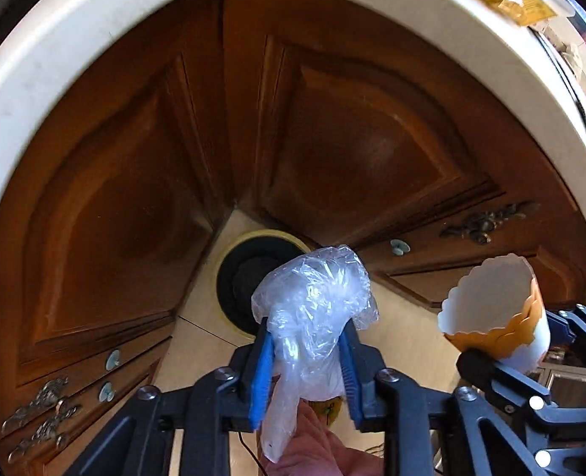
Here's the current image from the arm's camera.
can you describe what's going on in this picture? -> a black gripper is holding a crumpled clear plastic bag above a round bin with a dark inside, in the corner between wooden cabinets with a pale countertop, while another gripper at the right holds a paper cup-like wrapper.
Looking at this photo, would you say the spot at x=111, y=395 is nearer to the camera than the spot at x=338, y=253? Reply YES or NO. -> NO.
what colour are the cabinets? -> dark reddish brown
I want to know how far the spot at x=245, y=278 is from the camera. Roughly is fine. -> It's roughly 73cm from the lens.
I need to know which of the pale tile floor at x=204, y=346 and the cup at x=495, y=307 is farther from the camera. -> The pale tile floor lies farther out.
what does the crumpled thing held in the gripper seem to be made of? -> thin clear plastic
